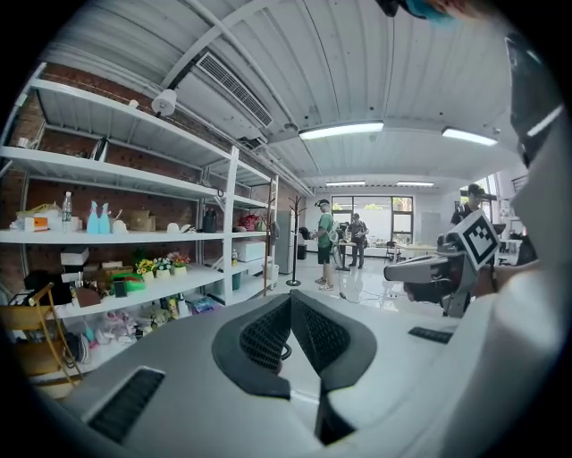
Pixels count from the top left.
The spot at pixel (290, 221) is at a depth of 290 cm.
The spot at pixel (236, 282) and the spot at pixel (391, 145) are 378 cm apart.
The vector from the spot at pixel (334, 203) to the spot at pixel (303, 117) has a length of 416 cm.
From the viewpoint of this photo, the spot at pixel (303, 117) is 177 cm away.
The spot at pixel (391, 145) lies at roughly 212 cm from the camera.
